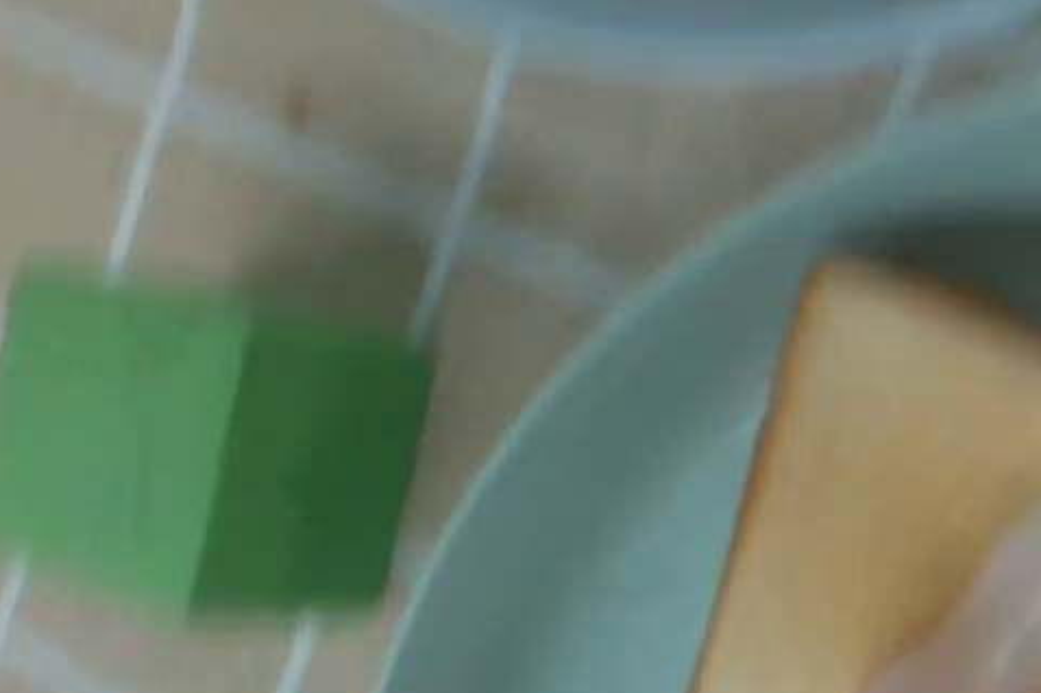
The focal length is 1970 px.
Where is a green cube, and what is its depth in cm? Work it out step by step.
Location: (201, 421)
Edge pixels: (167, 616), (228, 295)
Size in pixels = √((228 - 167)² + (616 - 295)²) = 327 px
Physical size ≈ 3.5 cm
Depth = focal length × physical size / size in pixels = 1970 × 3.5 / 327 = 21.1 cm
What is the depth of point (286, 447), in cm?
21.6
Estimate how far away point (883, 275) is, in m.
0.19
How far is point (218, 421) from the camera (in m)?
0.21
